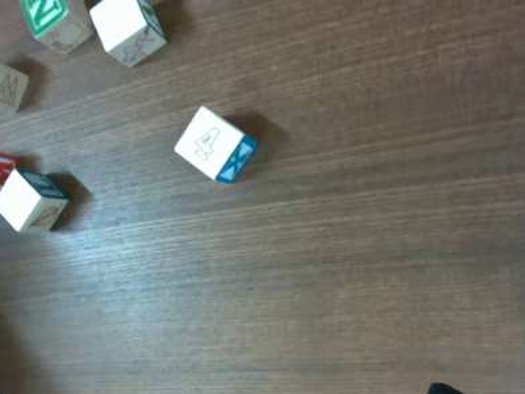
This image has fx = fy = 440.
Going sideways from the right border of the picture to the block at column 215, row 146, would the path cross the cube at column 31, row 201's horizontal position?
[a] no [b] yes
a
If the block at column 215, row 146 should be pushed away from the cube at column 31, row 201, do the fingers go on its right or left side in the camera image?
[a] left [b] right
a
